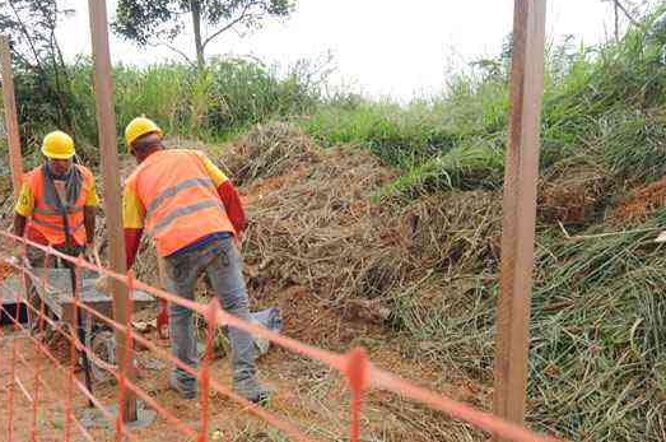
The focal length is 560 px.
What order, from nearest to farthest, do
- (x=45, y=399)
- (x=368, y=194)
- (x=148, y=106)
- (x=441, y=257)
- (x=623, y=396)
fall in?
(x=623, y=396)
(x=45, y=399)
(x=441, y=257)
(x=368, y=194)
(x=148, y=106)

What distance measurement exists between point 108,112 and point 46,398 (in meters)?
2.02

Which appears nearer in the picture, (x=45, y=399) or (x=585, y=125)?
(x=45, y=399)

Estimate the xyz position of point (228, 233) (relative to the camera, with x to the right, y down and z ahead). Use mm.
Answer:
(-617, 77, 3269)

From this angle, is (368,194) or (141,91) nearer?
(368,194)

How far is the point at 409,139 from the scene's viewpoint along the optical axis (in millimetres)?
5768

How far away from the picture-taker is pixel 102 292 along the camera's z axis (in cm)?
374

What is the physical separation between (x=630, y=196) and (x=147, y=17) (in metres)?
13.1

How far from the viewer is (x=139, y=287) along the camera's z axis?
130 cm

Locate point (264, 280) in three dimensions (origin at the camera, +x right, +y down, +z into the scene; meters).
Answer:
(-0.62, 0.53, 4.93)

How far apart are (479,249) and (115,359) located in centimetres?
264

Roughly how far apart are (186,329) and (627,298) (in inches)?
102

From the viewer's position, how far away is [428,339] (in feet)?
12.2

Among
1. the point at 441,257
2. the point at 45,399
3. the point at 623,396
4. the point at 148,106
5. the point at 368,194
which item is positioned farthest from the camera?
the point at 148,106

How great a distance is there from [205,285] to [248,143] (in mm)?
2244

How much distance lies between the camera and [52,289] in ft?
7.62

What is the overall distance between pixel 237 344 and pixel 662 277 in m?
2.44

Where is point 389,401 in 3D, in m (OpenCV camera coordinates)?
(0.32, 1.06, 3.24)

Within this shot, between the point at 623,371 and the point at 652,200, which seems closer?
the point at 623,371

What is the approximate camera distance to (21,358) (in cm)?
419

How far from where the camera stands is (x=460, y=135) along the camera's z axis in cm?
530

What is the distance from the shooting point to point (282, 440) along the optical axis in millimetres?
2722

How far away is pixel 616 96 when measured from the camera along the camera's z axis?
466cm
